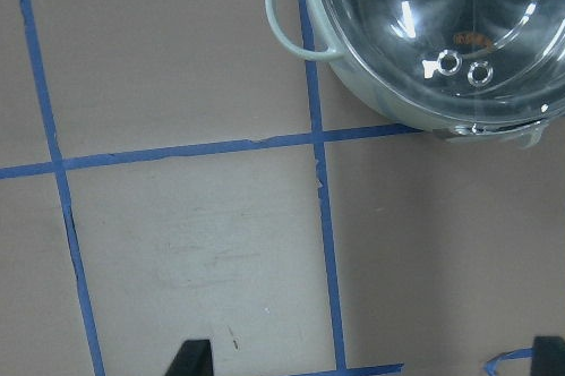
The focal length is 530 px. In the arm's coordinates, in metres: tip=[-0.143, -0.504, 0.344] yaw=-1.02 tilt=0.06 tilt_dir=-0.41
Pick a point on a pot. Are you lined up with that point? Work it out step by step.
Pot: pixel (471, 45)
Going straight down, the gripper lands at: (336, 200)
Offset right in the picture ≈ 0.111 m
Offset up in the picture ≈ 0.133 m
Picture right, in the arm's axes = (cos(yaw), sin(yaw)) = (cos(-1.02), sin(-1.02)) = (0.523, -0.852)
Picture up, in the arm's axes = (-sin(yaw), cos(yaw)) = (0.852, 0.523)
Move = offset right * picture right + offset up * picture up = 0.111 * (0.523, -0.852) + 0.133 * (0.852, 0.523) = (0.171, -0.025) m
New position = tip + move = (-0.143, -0.504) + (0.171, -0.025) = (0.028, -0.529) m
Distance to move = sqrt(0.171^2 + (-0.025)^2) = 0.173 m
Lined up (within 0.02 m)? 0.173 >= 0.02, so no
